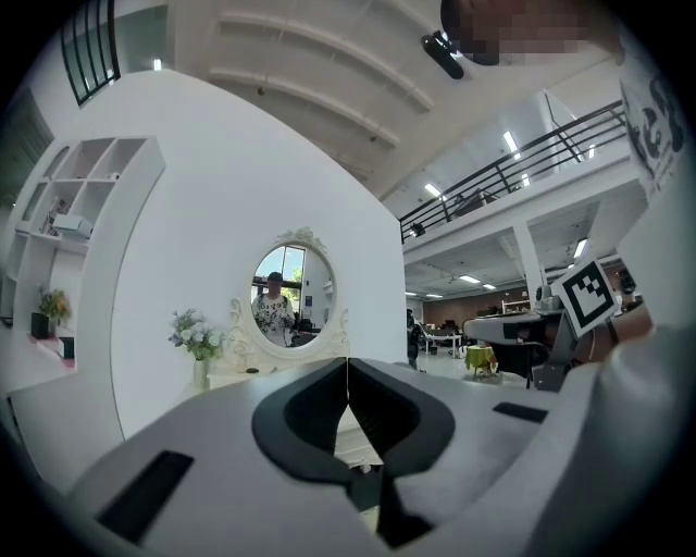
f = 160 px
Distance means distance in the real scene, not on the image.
Input: How long would a straight line from the spot at pixel [402, 309] to the spot at pixel [324, 196] be?
Output: 3.4 ft
Input: Compare the spot at pixel [431, 239] with the spot at pixel [434, 289]: which one is closer to the camera?
Output: the spot at pixel [431, 239]
Input: Check whether the distance from the camera to the spot at pixel [451, 210] is below 18 ft. Answer yes or no.
Output: yes
